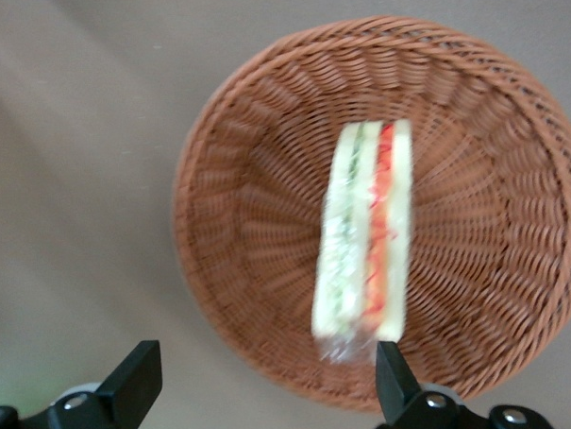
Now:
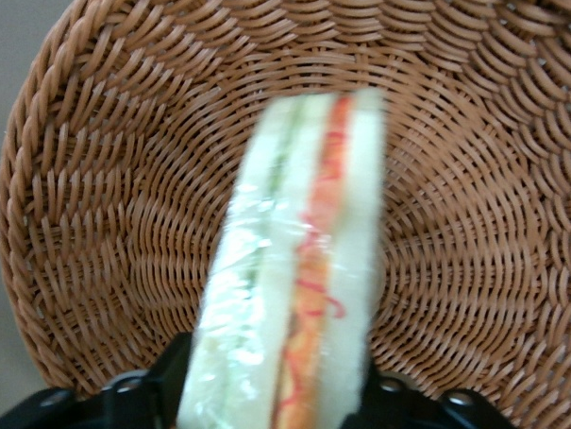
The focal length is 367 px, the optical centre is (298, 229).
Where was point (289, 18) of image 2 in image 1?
[343, 77]
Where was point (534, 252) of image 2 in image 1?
[498, 215]
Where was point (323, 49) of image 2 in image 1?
[362, 93]
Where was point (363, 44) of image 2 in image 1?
[387, 90]
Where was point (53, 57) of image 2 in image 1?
[215, 108]
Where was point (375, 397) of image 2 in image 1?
on the gripper
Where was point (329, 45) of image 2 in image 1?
[366, 90]
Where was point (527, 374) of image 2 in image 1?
[495, 293]
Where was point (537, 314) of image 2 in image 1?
[502, 255]
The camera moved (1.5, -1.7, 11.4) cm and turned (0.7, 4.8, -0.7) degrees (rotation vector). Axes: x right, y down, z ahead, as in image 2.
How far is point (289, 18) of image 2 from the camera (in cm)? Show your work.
Same point in image 1: (343, 77)
Lens distortion: small
With the camera's turn undone = (343, 77) rotated by (-0.7, -4.8, 0.7) degrees = (314, 84)
Shift in y = 84 − 18 = 66 px
Pixels from centre = 84 − 229 = -145 px
Depth = (focal length × move down − pixels from centre × move ahead) / shift = (367 × (-1.7) − (-145) × 11.4) / 66 = (-623.9 − (-1653)) / 66 = 1029.1 / 66 = 15.6 cm
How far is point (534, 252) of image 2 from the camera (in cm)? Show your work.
Same point in image 1: (498, 215)
Lens distortion: small
With the camera's turn undone = (498, 215) rotated by (-0.7, -4.8, 0.7) degrees = (460, 222)
Shift in x = 460 − 534 = -74 px
Pixels from centre = 460 − 298 = 162 px
Depth = (focal length × move right − pixels from centre × move ahead) / shift = (367 × 1.5 − 162 × 11.4) / (-74) = (550.5 − 1846.8) / (-74) = -1296.3 / (-74) = 17.5 cm
